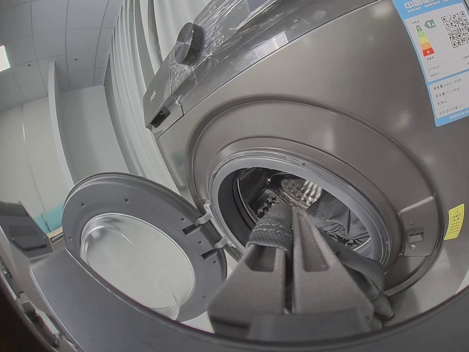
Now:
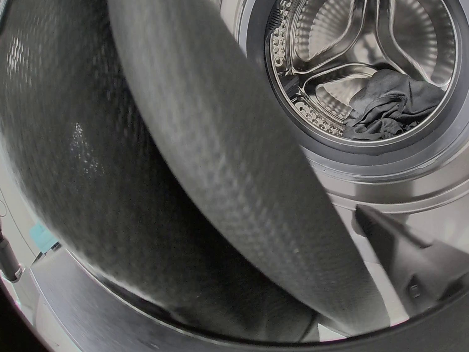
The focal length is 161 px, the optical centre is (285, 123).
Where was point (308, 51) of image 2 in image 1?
hidden
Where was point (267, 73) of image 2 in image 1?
[236, 205]
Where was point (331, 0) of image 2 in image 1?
hidden
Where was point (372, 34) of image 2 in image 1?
hidden
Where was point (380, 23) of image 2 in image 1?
hidden
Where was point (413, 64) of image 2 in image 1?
hidden
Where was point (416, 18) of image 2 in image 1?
hidden
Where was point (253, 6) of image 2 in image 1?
[221, 183]
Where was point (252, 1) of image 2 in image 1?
[219, 179]
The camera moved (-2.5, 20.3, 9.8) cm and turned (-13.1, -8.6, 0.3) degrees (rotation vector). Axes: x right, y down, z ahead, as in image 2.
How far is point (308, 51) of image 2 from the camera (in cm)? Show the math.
Match in image 1: hidden, so can't triangulate
Estimated depth ≈ 48.5 cm
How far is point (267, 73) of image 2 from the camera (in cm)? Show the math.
Match in image 1: (236, 205)
Lens distortion: too large to triangulate
Estimated depth ≈ 29.7 cm
